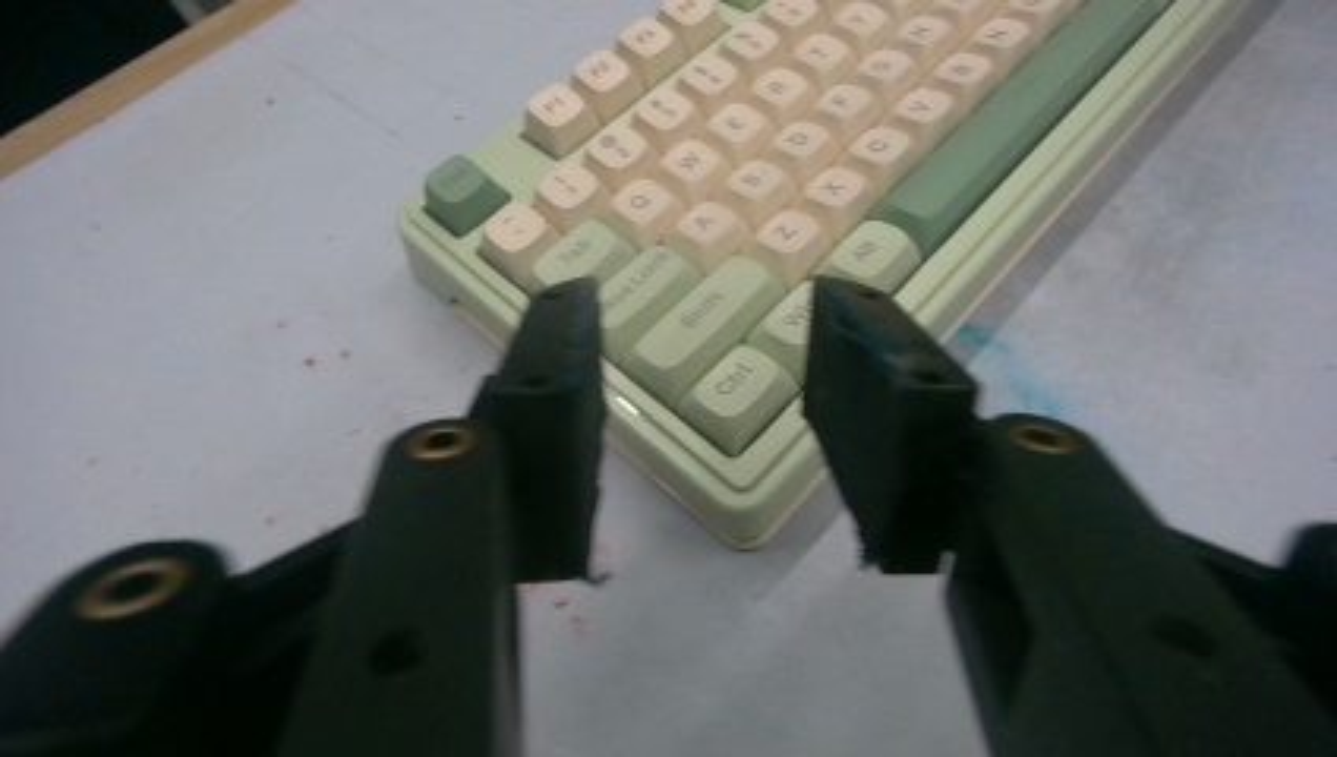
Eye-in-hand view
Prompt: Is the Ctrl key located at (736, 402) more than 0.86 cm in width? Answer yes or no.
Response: yes

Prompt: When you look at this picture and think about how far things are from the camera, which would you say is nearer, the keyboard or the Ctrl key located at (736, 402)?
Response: the Ctrl key

